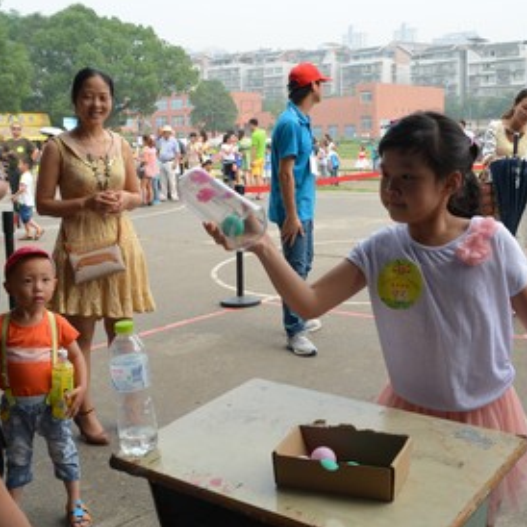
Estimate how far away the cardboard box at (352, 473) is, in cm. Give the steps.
Edges: (272, 451), (408, 469)
Physical size ~ 31.0 cm
Size in the image = sqrt((408 - 272)**2 + (469 - 451)**2) = 137 px
Focal length ~ 710 px
Depth = focal length * physical size / size in the image = 710 * 31.0 / 137 = 160.7 cm
